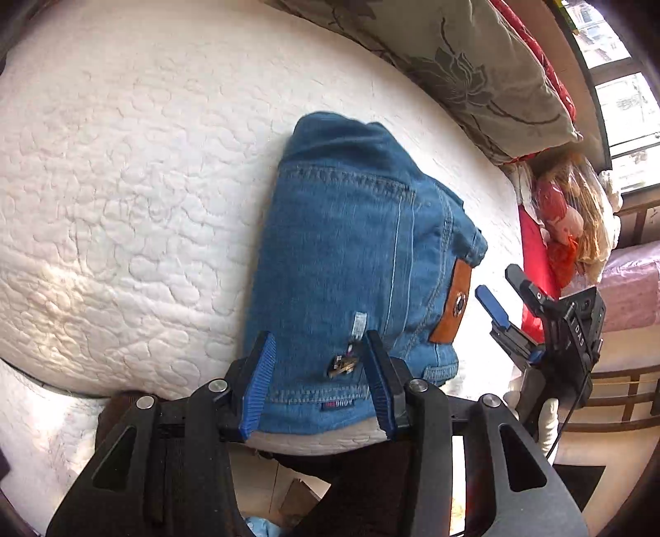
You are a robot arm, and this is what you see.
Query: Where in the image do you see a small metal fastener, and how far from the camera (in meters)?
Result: (341,366), 0.164 m
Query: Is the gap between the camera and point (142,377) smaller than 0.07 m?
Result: No
